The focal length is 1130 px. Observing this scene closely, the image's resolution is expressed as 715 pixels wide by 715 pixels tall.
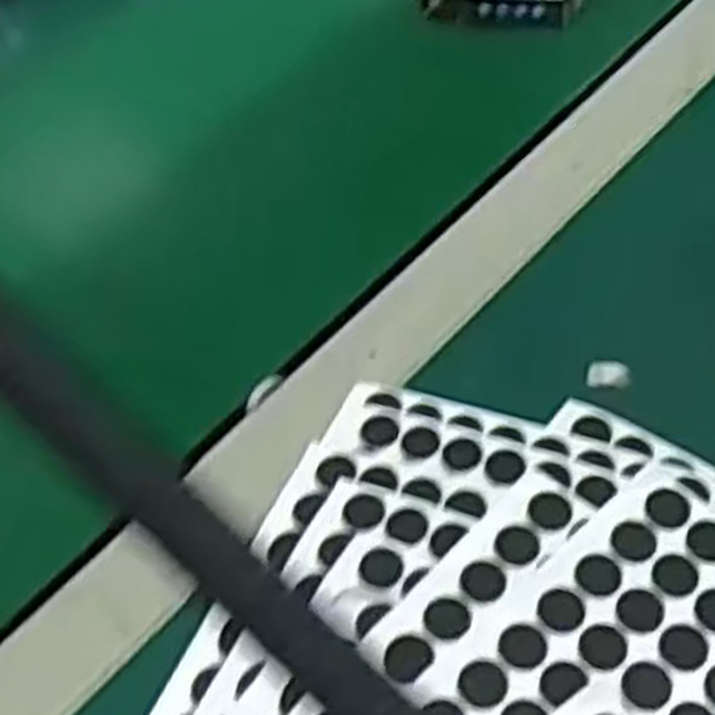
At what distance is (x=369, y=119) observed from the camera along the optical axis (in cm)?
101.9

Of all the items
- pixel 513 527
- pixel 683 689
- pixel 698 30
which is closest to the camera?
pixel 683 689

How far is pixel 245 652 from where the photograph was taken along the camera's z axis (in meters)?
0.37

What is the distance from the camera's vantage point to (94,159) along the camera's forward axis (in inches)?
35.86

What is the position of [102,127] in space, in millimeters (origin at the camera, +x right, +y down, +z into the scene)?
(-194, -179, 894)

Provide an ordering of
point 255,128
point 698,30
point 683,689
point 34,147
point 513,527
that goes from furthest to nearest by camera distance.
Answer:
point 255,128
point 34,147
point 698,30
point 513,527
point 683,689

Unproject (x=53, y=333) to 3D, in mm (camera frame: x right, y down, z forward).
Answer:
(-248, -21, 968)

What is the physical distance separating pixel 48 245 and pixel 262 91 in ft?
0.70

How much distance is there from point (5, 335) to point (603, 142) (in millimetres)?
596

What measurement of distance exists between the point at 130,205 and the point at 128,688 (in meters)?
0.63

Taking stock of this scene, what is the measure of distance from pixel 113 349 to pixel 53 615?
0.62 m

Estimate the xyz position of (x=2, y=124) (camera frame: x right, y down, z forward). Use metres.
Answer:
(-0.246, -0.165, 0.820)

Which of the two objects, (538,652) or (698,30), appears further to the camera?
(698,30)

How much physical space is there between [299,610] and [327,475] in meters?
0.06

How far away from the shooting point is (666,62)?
51.4 centimetres

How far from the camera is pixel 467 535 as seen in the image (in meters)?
0.37

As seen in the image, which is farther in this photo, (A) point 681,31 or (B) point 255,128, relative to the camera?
(B) point 255,128

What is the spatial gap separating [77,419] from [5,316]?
0.12 m

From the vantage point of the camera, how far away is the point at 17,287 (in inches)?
36.21

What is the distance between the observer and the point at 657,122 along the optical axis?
496mm

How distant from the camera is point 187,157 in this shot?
95.9cm

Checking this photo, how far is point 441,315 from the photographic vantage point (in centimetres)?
45.4
